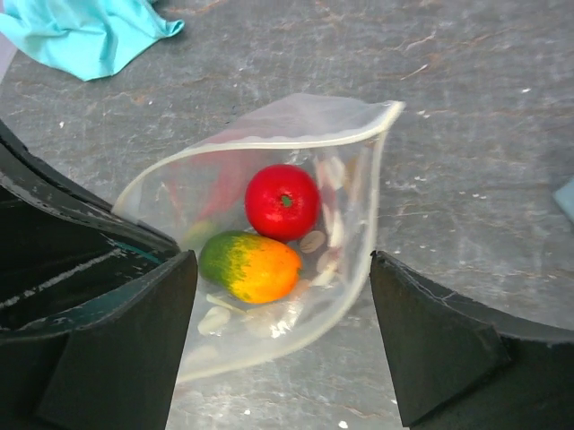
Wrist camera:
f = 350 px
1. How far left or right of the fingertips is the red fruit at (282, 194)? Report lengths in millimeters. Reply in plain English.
2 mm left.
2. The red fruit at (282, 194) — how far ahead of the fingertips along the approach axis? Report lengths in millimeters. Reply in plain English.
139 mm or so.
